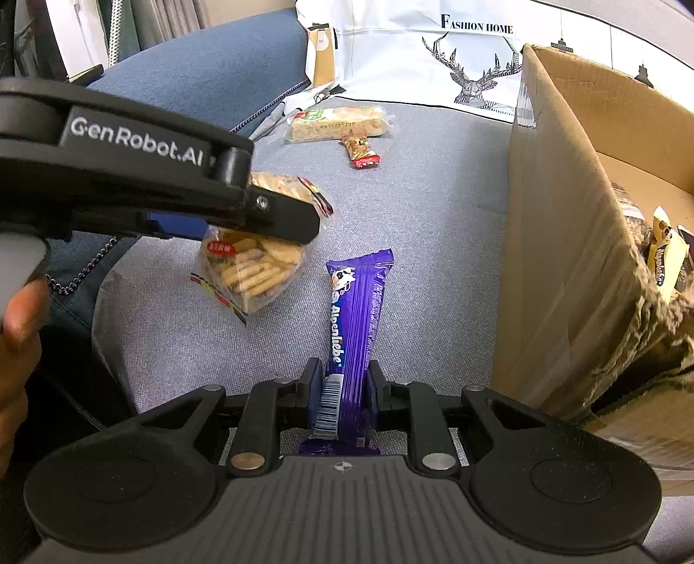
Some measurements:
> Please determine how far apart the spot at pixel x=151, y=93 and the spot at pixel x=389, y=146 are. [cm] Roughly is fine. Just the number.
25
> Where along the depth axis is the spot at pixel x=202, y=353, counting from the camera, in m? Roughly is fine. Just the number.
0.18
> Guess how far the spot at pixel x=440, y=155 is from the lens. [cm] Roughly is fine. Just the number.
30
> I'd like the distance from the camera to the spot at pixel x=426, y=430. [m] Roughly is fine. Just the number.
0.07
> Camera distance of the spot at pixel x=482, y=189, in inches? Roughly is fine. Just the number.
10
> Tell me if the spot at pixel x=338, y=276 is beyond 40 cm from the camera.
No.
